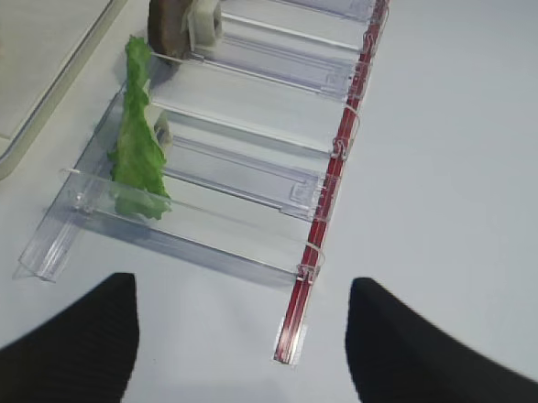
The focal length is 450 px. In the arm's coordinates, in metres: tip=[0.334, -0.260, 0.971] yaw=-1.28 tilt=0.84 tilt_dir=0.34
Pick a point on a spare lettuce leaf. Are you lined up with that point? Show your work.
Spare lettuce leaf: at (138, 137)
Spot straight below the gripper: (257, 369)
Error right in the picture ≈ -0.068 m
Error up in the picture ≈ 0.119 m
Picture right, in the arm's axes = (cos(yaw), sin(yaw)) = (cos(-1.28), sin(-1.28)) = (0.287, -0.958)
Picture up, in the arm's axes = (-sin(yaw), cos(yaw)) = (0.958, 0.287)
Move = error right × picture right + error up × picture up = -0.068 × (0.287, -0.958) + 0.119 × (0.958, 0.287) = (0.094, 0.099) m
Target = tip + move = (0.334, -0.260) + (0.094, 0.099) = (0.428, -0.161) m
Distance to move = √(0.094² + 0.099²) = 0.137 m
Lined up (within 0.02 m)? 0.137 ≥ 0.02, so no
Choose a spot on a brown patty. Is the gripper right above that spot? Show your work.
Brown patty: at (166, 26)
Spot straight below the gripper: (257, 369)
Error right in the picture ≈ -0.065 m
Error up in the picture ≈ 0.227 m
Picture right, in the arm's axes = (cos(yaw), sin(yaw)) = (cos(-1.28), sin(-1.28)) = (0.287, -0.958)
Picture up, in the arm's axes = (-sin(yaw), cos(yaw)) = (0.958, 0.287)
Move = error right × picture right + error up × picture up = -0.065 × (0.287, -0.958) + 0.227 × (0.958, 0.287) = (0.199, 0.127) m
Target = tip + move = (0.334, -0.260) + (0.199, 0.127) = (0.533, -0.133) m
Distance to move = √(0.199² + 0.127²) = 0.236 m
Lined up (within 0.02 m)? 0.236 ≥ 0.02, so no
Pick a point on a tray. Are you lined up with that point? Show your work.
Tray: at (37, 92)
Spot straight below the gripper: (257, 369)
Error right in the picture ≈ -0.179 m
Error up in the picture ≈ 0.212 m
Picture right, in the arm's axes = (cos(yaw), sin(yaw)) = (cos(-1.28), sin(-1.28)) = (0.287, -0.958)
Picture up, in the arm's axes = (-sin(yaw), cos(yaw)) = (0.958, 0.287)
Move = error right × picture right + error up × picture up = -0.179 × (0.287, -0.958) + 0.212 × (0.958, 0.287) = (0.152, 0.232) m
Target = tip + move = (0.334, -0.260) + (0.152, 0.232) = (0.486, -0.028) m
Distance to move = √(0.152² + 0.232²) = 0.277 m
Lined up (within 0.02 m)? 0.277 ≥ 0.02, so no
